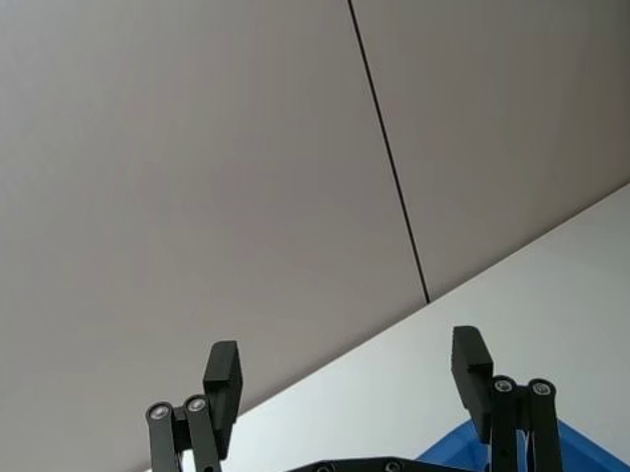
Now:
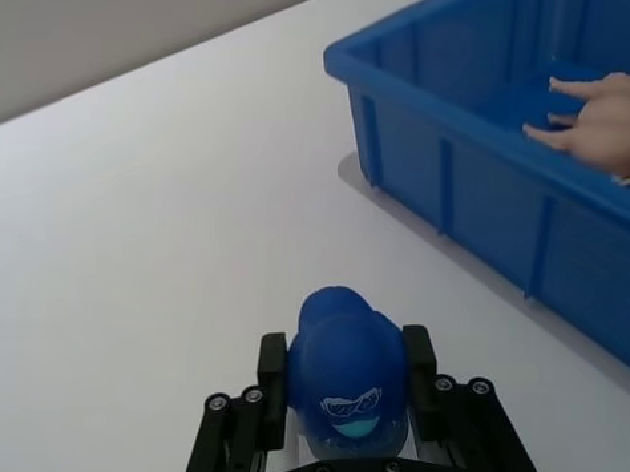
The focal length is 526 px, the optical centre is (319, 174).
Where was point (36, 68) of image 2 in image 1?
[108, 462]
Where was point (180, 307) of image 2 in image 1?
out of view
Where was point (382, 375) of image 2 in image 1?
out of view
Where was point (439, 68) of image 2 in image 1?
out of view
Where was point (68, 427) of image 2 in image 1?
out of view
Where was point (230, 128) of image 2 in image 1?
out of view
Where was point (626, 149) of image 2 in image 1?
out of view
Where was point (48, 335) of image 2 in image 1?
out of view
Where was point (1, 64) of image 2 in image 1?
[81, 465]
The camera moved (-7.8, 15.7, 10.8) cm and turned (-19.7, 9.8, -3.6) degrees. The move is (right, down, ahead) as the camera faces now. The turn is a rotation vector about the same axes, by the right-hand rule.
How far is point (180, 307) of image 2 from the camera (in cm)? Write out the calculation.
In image 1: out of view, so can't triangulate
Depth by eye ≈ 22.2 cm
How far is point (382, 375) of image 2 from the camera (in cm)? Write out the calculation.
In image 1: out of view, so can't triangulate
Depth by eye ≈ 14.6 cm
